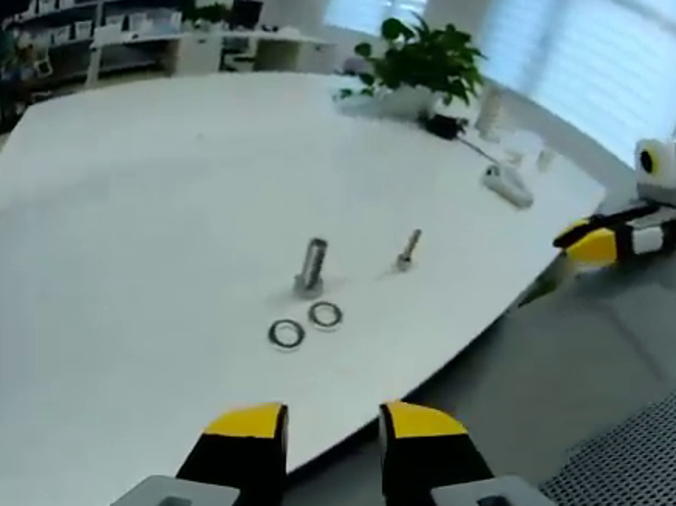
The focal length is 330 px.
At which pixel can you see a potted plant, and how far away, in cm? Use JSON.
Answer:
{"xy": [424, 61], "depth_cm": 83.0}

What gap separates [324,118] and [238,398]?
0.728 m

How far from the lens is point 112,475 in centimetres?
16.3

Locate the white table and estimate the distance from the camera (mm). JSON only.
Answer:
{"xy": [122, 239], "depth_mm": 345}

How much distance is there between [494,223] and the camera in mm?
588

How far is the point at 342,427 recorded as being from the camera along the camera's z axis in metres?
0.250

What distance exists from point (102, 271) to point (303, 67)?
348.7 centimetres

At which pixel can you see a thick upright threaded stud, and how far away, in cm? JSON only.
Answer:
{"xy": [311, 265], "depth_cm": 32.9}

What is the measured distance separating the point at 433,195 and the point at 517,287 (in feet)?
0.790

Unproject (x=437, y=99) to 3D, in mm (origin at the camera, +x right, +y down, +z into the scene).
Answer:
(331, -510, 975)

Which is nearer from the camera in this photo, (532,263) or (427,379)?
(427,379)

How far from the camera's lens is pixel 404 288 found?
39.4 centimetres

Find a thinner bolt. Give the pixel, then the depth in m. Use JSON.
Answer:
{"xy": [409, 249], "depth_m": 0.405}

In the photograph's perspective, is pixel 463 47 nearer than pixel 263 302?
No

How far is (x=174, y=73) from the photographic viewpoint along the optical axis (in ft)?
8.367

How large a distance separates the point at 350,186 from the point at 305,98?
0.523 m

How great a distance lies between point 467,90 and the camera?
3.244ft

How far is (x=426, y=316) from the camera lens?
36.7cm

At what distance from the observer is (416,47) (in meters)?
0.838

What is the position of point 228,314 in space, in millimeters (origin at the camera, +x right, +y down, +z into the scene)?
(-109, 61, 309)

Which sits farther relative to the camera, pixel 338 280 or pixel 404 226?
pixel 404 226
